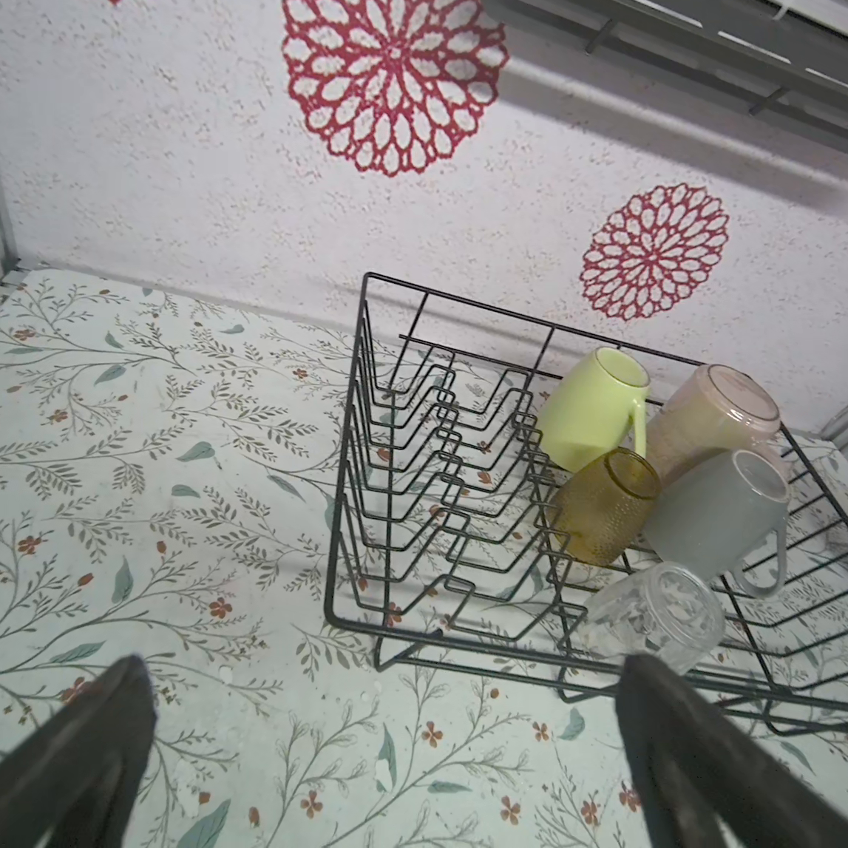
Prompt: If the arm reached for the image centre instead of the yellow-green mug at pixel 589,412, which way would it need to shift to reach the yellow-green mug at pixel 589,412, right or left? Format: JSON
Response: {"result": "right"}

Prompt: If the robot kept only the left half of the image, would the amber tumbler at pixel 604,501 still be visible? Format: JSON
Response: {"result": "no"}

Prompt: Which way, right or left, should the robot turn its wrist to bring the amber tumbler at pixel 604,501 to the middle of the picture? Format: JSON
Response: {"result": "right"}

